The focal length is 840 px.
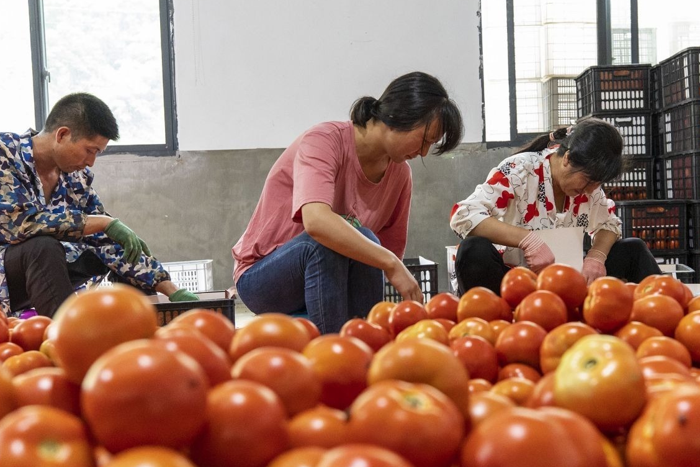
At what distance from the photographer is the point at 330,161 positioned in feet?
8.74

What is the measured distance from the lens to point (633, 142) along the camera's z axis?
6268mm

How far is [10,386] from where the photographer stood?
693 millimetres

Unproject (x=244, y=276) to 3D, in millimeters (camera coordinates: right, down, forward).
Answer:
(-343, 143, 2763)

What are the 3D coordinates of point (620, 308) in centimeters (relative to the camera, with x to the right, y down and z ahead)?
(46, 13, 140)

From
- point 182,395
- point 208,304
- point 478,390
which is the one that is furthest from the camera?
point 208,304

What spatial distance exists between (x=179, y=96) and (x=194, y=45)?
1.32ft

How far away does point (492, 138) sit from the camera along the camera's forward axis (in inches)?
270

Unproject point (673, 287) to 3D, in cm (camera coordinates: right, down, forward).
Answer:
(60, 10, 155)

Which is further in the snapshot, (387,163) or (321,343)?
(387,163)

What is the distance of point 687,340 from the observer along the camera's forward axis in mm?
1336

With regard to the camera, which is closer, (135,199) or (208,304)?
(208,304)

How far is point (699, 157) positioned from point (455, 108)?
367cm

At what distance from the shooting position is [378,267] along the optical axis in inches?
96.4

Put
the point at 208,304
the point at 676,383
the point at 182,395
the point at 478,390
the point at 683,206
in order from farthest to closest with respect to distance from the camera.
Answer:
the point at 683,206 > the point at 208,304 > the point at 478,390 > the point at 676,383 > the point at 182,395

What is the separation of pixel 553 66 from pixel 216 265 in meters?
3.14

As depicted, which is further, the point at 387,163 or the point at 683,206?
the point at 683,206

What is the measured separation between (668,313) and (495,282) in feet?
5.32

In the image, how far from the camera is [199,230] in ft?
21.9

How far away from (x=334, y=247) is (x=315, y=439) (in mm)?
1786

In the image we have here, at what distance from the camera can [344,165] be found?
2774mm

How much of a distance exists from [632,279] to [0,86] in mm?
5275

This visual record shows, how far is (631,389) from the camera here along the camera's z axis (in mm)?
723
